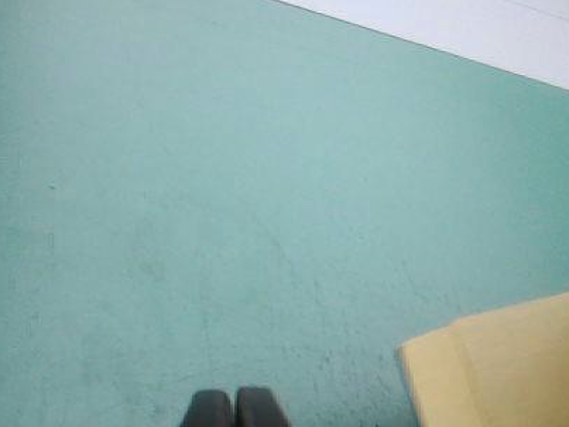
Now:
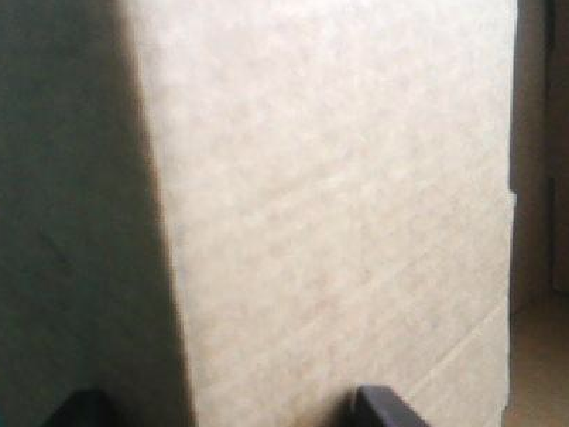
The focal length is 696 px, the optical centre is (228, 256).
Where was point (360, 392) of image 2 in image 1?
on the gripper
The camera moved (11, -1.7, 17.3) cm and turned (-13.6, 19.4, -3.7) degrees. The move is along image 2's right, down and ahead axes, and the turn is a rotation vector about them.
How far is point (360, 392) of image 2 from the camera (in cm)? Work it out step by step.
Same point in image 1: it moves with the camera, so can't triangulate
Depth ≈ 11.3 cm
